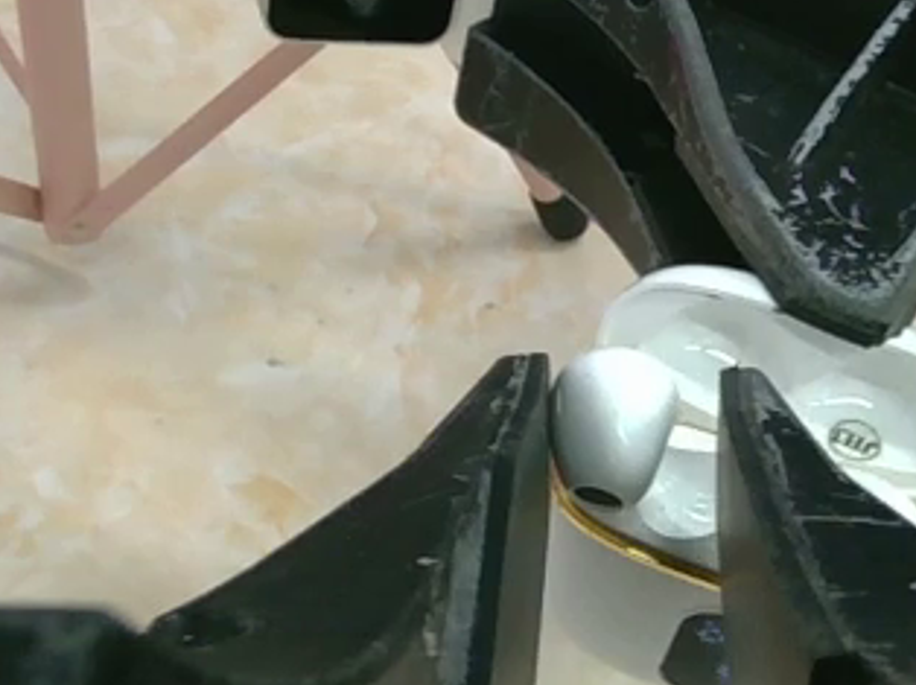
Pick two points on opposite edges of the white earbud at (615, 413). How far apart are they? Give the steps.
True size ≈ 1.8 cm
Edges: (615, 348), (615, 508)
Size in the image = 508 - 348 = 160 px
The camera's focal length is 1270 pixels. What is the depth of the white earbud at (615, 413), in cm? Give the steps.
Distance = focal length * true size / size in the image = 1270 * 1.8 / 160 = 14.3 cm
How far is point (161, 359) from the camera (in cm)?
42.7
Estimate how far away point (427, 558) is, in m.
0.09
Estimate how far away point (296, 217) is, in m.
0.50
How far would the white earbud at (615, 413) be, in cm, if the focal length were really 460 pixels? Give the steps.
Distance = focal length * true size / size in the image = 460 * 1.8 / 160 = 5.2 cm
